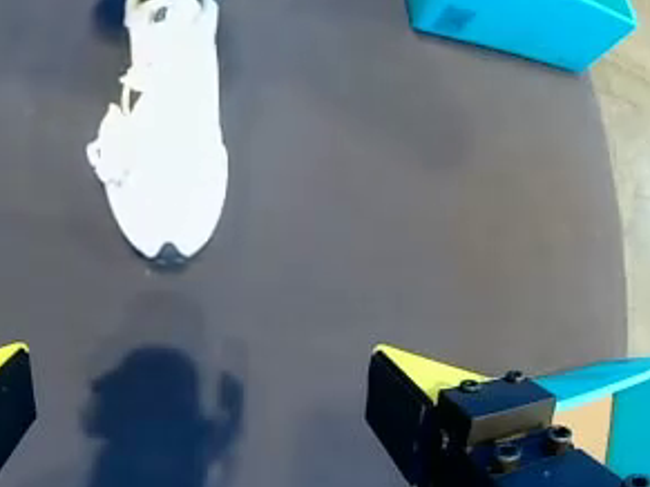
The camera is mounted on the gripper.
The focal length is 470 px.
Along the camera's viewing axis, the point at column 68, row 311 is 14 inches out.
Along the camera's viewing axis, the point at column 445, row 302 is 19 inches out.
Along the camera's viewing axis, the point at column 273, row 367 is 16 inches out.
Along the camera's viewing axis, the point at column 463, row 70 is 21 inches out.
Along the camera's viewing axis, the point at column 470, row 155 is 20 inches out.
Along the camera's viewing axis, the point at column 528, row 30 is 20 inches out.
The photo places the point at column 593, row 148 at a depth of 23 inches.
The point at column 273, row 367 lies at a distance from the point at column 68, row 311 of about 7 inches.
